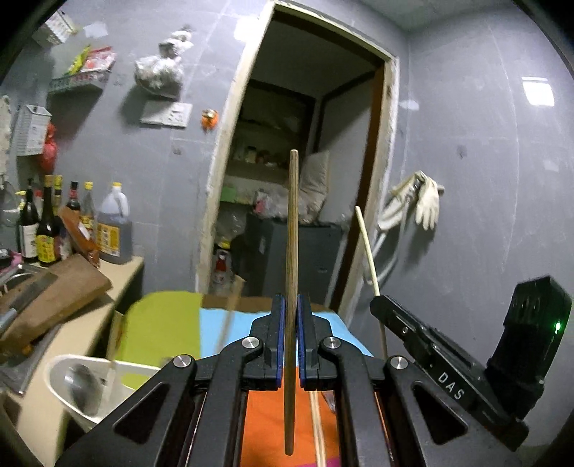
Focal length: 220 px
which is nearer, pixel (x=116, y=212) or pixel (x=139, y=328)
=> Pixel (x=139, y=328).
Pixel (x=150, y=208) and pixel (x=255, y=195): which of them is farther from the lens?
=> Pixel (x=255, y=195).
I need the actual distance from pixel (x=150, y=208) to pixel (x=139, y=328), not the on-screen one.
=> About 0.46 m.
